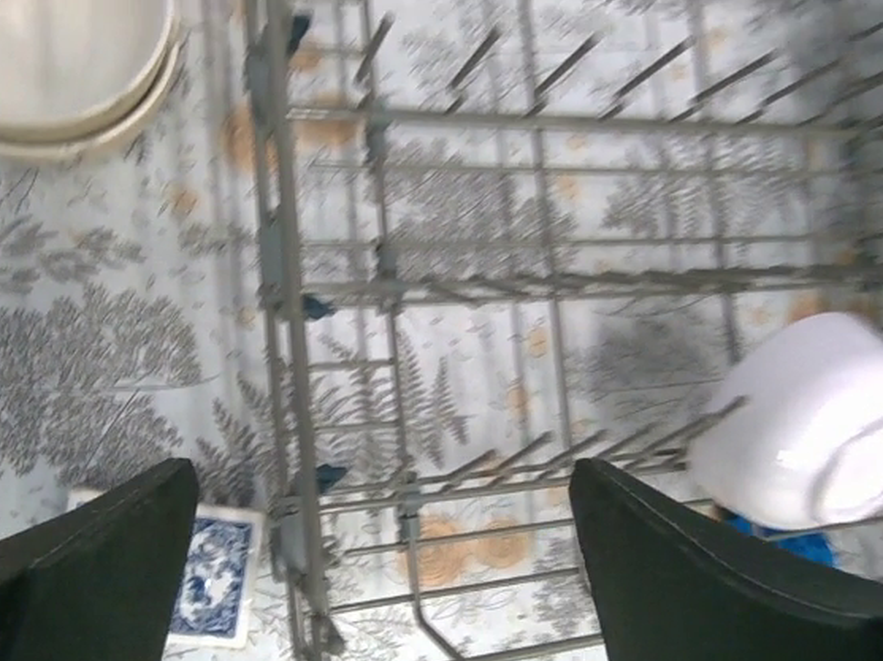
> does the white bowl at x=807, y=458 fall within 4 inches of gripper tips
No.
